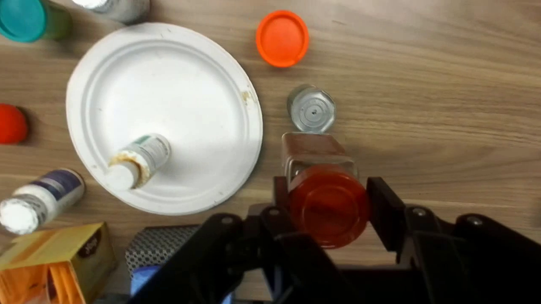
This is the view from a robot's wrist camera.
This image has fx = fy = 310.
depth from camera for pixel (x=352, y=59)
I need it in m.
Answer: approx. 0.356m
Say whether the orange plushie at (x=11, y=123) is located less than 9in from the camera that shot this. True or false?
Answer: false
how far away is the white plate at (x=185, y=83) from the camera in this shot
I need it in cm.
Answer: approx. 35.9cm
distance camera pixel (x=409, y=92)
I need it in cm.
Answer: approx. 36.7cm
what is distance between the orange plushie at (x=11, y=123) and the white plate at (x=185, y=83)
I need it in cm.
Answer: approx. 18.9cm
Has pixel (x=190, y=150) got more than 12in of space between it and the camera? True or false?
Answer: true
